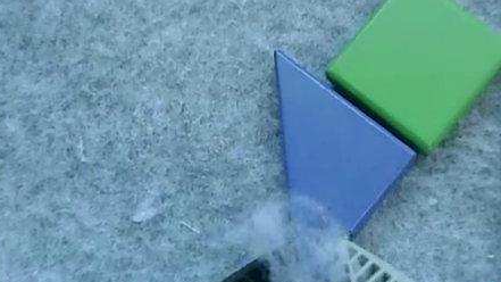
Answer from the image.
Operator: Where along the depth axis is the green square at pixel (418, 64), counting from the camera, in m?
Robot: 0.130
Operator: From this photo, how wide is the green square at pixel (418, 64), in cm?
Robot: 3.3
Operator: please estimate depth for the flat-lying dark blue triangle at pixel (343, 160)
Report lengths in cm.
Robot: 12.9
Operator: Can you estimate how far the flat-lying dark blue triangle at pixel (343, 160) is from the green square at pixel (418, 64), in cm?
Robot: 3.1
